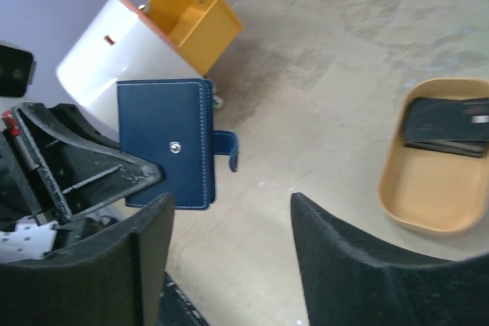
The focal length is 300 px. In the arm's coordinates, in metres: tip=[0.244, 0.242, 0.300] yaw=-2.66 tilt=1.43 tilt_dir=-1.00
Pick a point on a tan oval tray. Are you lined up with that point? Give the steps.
Tan oval tray: at (434, 188)
Spot straight below the gripper: (358, 275)
Error right in the image: about 0.108 m
Error up in the image: about 0.089 m
Image right, in the arm's axes = (cos(yaw), sin(yaw)) = (cos(-2.66), sin(-2.66)) = (-0.886, -0.463)
Image up, in the arm's axes = (-sin(yaw), cos(yaw)) = (0.463, -0.886)
Move = error right * image right + error up * image up = 0.108 * (-0.886, -0.463) + 0.089 * (0.463, -0.886) = (-0.054, -0.129) m
Target = tip + move = (0.244, 0.242) + (-0.054, -0.129) = (0.190, 0.113) m
Distance to move = sqrt((-0.054)^2 + (-0.129)^2) = 0.140 m
Lined up (within 0.02 m)? 0.140 >= 0.02, so no
